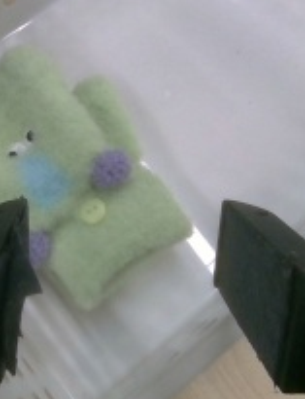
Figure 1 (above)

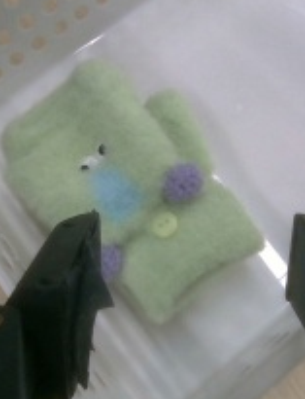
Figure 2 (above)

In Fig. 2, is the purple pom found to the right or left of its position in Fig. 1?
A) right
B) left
A)
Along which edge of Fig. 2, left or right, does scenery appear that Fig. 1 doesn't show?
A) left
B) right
A)
